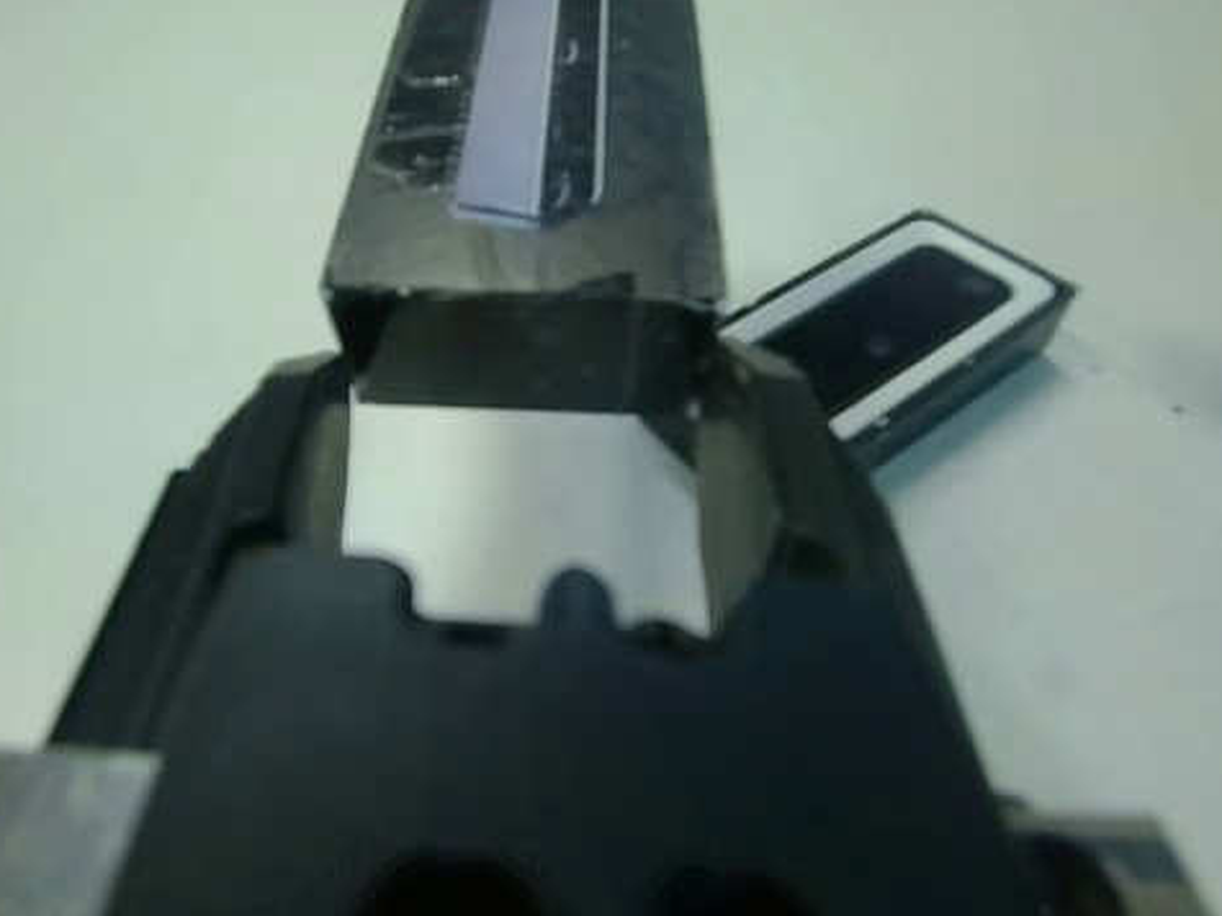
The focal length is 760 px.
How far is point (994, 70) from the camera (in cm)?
33.4
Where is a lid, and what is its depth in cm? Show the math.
Pixel: (536, 88)
Endpoints: (378, 100), (702, 113)
Size in pixels = √((702 - 378)² + (113 - 100)²) = 324 px
True size ≈ 5.3 cm
Depth = focal length · true size / size in pixels = 760 · 5.3 / 324 = 12.4 cm
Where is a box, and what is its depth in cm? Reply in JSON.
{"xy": [909, 402], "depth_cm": 19.4}
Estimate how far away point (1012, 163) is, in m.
0.29
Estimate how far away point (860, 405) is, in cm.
19.4
